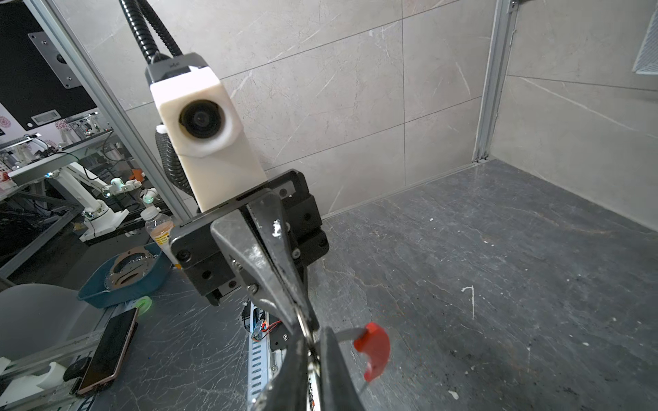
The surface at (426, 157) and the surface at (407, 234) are 34.0 centimeters apart.
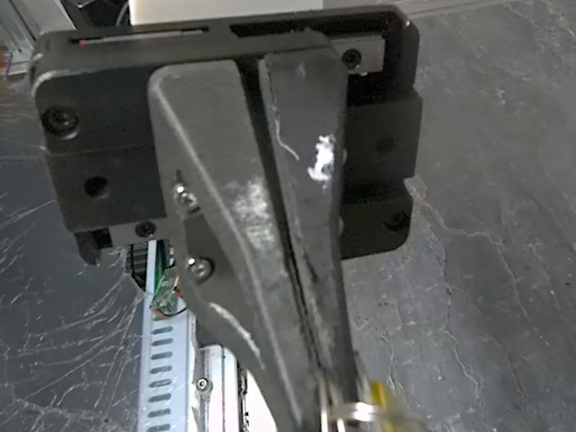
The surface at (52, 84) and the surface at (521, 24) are 61.6 centimeters apart.
